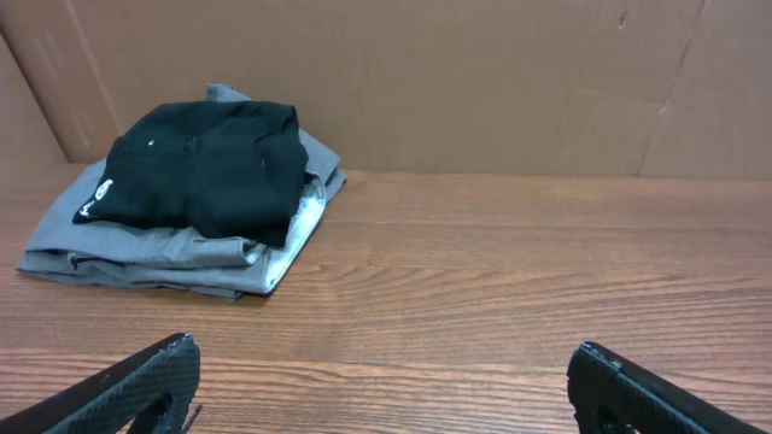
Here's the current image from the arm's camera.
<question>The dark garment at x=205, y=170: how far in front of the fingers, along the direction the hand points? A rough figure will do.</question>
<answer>29 centimeters</answer>
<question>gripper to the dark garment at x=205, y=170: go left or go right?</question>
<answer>left</answer>
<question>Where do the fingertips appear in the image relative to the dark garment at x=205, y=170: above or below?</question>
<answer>below</answer>
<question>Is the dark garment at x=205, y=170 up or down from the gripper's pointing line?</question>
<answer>down</answer>
